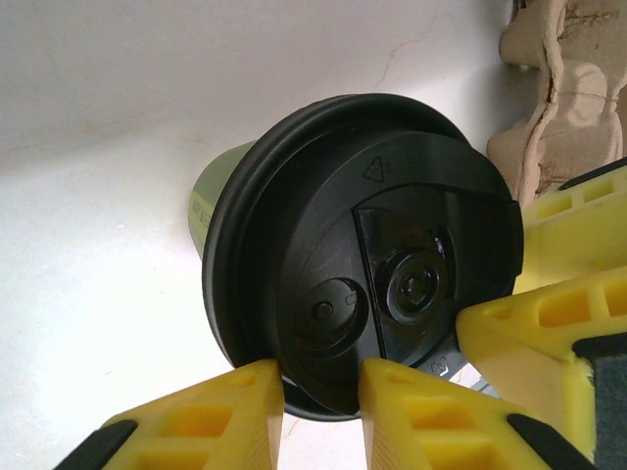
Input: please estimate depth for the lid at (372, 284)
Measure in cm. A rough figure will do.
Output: 9 cm from the camera.
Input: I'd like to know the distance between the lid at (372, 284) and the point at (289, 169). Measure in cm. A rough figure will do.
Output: Somewhere around 3 cm.
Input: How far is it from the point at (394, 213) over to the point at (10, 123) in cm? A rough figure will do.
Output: approx 15 cm
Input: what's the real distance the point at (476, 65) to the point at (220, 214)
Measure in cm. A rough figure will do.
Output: The distance is about 24 cm.
